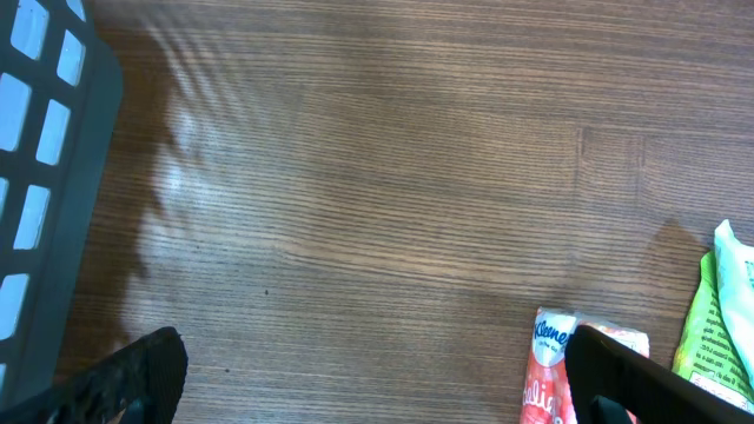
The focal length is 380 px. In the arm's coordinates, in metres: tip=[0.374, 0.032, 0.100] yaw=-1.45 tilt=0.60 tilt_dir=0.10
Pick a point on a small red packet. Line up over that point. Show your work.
Small red packet: at (548, 404)
Going straight down, the gripper lands at: (375, 305)
Offset right in the image ≈ 0.079 m
Offset up in the image ≈ -0.041 m
Image right, in the arm's axes = (cos(yaw), sin(yaw)) = (cos(-1.45), sin(-1.45)) = (0.121, -0.993)
Image up, in the arm's axes = (-sin(yaw), cos(yaw)) = (0.993, 0.121)
Move = offset right * image right + offset up * image up = 0.079 * (0.121, -0.993) + (-0.041) * (0.993, 0.121) = (-0.031, -0.083) m
Target = tip + move = (0.374, 0.032) + (-0.031, -0.083) = (0.343, -0.051) m
Distance to move = sqrt((-0.031)^2 + (-0.083)^2) = 0.089 m
Lined up before the move (within 0.02 m)? 0.089 >= 0.02, so no
